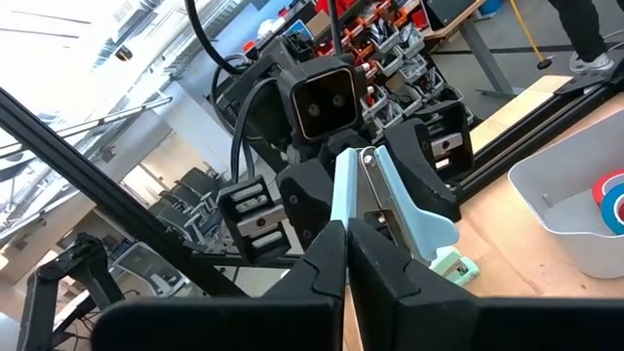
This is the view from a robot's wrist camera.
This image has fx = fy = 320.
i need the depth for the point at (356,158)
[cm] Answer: 13 cm
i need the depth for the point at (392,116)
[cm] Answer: 209 cm
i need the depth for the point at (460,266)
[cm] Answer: 43 cm
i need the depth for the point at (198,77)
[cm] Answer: 483 cm
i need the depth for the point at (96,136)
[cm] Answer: 441 cm
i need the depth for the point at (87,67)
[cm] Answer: 366 cm
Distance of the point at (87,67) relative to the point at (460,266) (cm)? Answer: 453 cm
